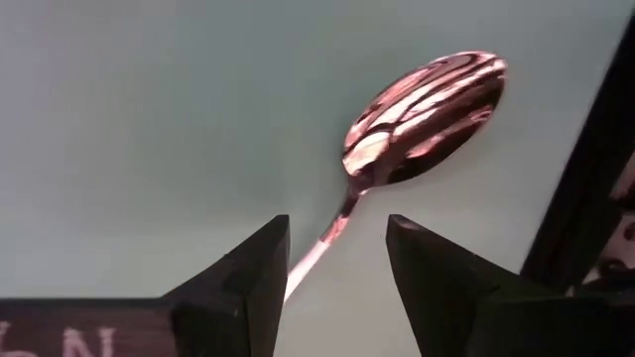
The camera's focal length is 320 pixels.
> pointing line of jaws within 20 mm of the spoon seen at (429,112)
1. Yes 2. No
2.
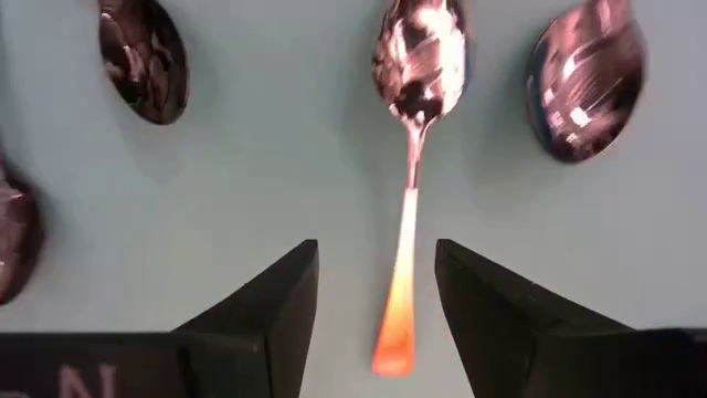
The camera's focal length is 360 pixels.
> pointing line of jaws within 42 mm of the spoon bowl seen at (144,53)
1. Yes 2. No
2.
